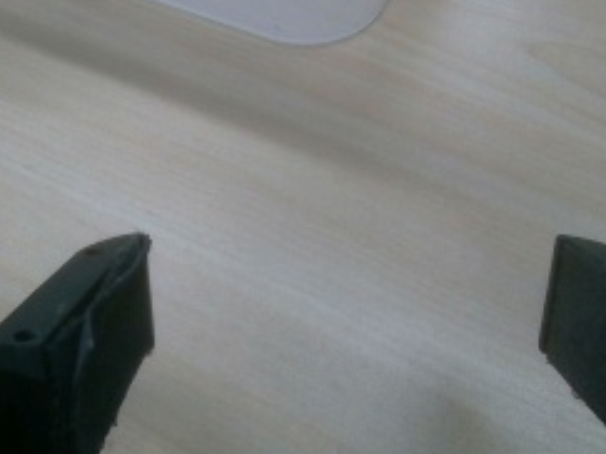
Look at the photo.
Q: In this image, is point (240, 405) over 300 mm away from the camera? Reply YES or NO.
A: NO
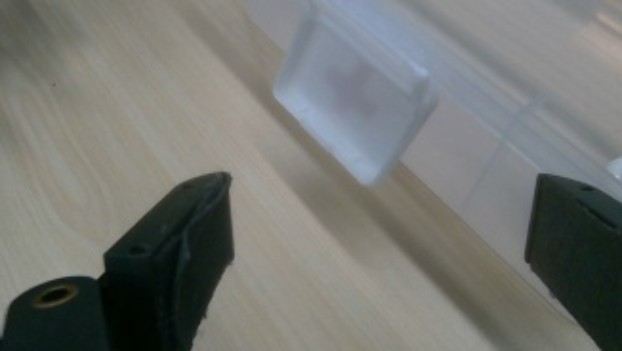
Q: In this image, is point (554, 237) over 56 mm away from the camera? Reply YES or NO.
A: YES
